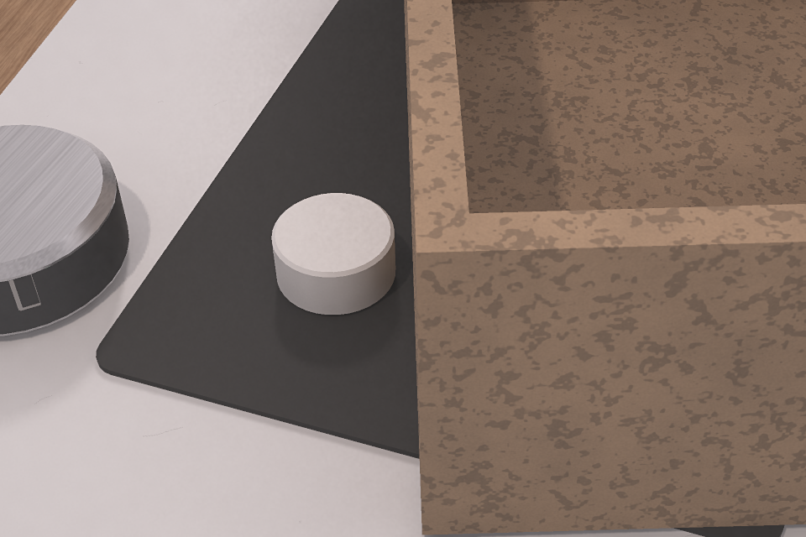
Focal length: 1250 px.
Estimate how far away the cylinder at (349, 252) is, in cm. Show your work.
Physical size ≈ 4.3 cm
Edges: (274, 256), (394, 251)
Size in the image = √((394 − 274)² + (256 − 251)²) = 120 px
Depth = focal length × physical size / size in the image = 1250 × 4.3 / 120 = 44.8 cm
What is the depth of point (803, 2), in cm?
57.8
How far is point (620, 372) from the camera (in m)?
0.33
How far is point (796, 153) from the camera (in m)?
0.50
